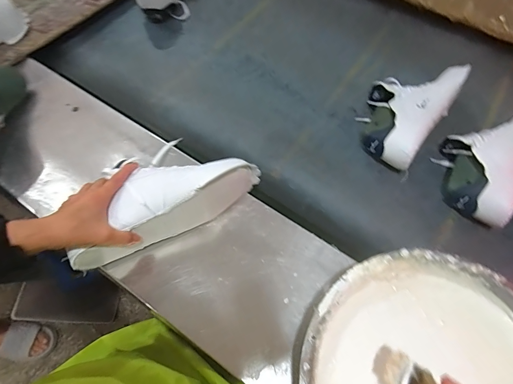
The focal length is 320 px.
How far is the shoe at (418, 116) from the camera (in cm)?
65.9
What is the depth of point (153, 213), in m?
0.451
